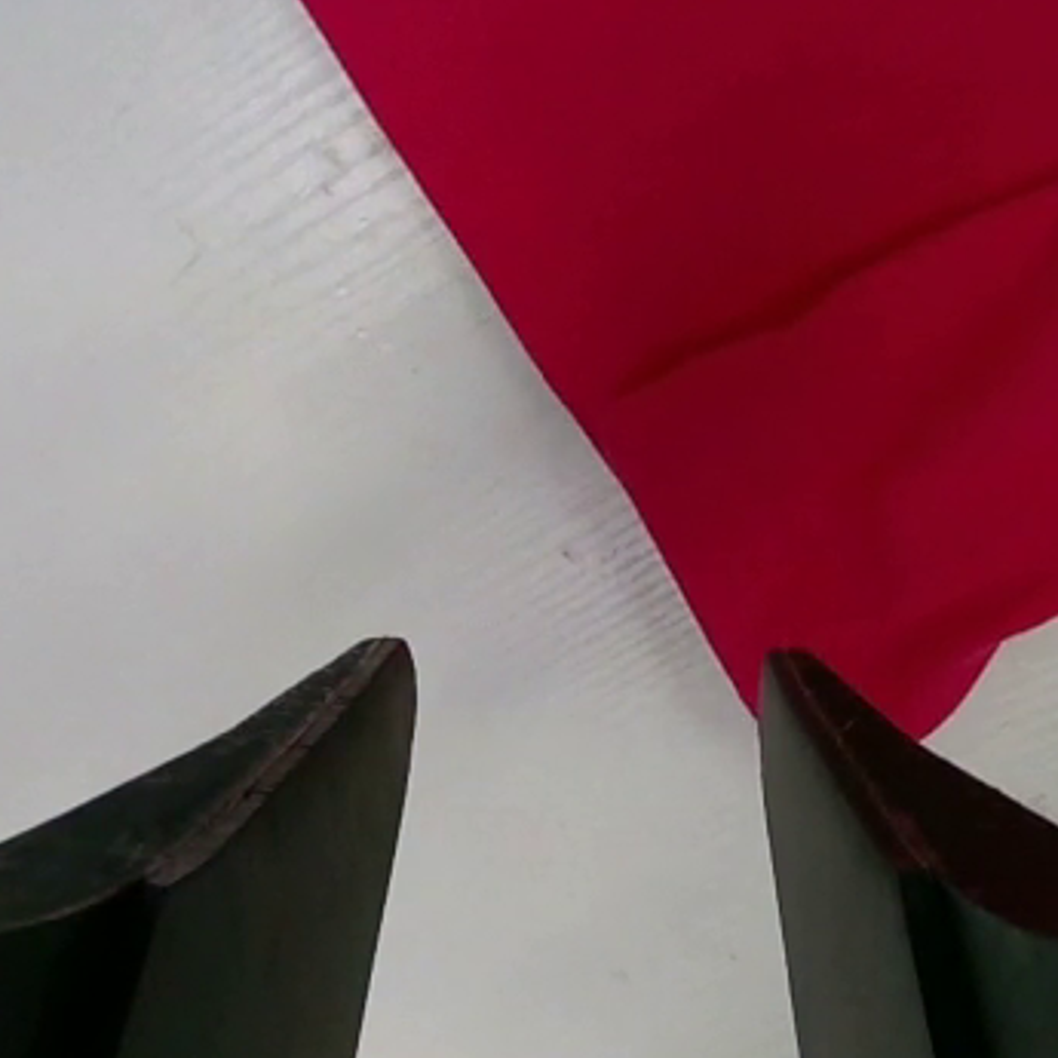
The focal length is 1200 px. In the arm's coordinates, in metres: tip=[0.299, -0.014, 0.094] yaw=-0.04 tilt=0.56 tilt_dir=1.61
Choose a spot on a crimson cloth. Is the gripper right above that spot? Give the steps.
Crimson cloth: pixel (964, 173)
Going straight down, the gripper lands at: (619, 498)
Error right in the image ≈ 0.058 m
Error up in the image ≈ 0.057 m
Image right, in the arm's axes = (cos(yaw), sin(yaw)) = (cos(-0.04), sin(-0.04)) = (0.999, -0.040)
Image up, in the arm's axes = (-sin(yaw), cos(yaw)) = (0.040, 0.999)
Move = error right × image right + error up × image up = 0.058 × (0.999, -0.040) + 0.057 × (0.040, 0.999) = (0.060, 0.055) m
Goal = tip + move = (0.299, -0.014) + (0.060, 0.055) = (0.359, 0.041) m
Distance to move = √(0.060² + 0.055²) = 0.081 m
Lined up (within 0.02 m)? 0.081 ≥ 0.02, so no
